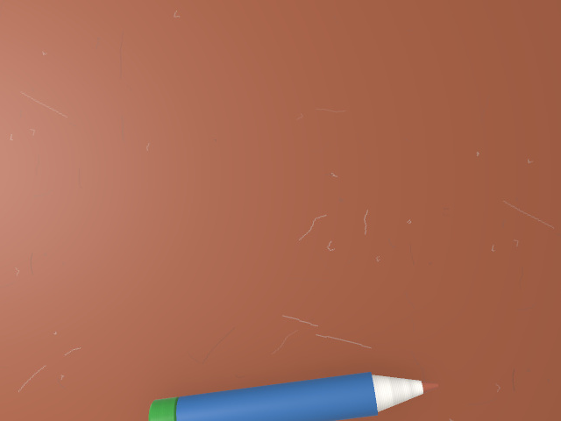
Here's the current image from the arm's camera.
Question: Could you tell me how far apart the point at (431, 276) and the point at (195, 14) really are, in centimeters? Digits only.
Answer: 15.0

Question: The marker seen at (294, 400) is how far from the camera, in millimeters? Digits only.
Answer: 239

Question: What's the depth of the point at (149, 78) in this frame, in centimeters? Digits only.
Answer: 25.8

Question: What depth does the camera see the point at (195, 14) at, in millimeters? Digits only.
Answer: 256

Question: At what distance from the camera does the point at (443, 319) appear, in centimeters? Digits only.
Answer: 25.1

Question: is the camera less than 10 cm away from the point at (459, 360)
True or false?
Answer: false

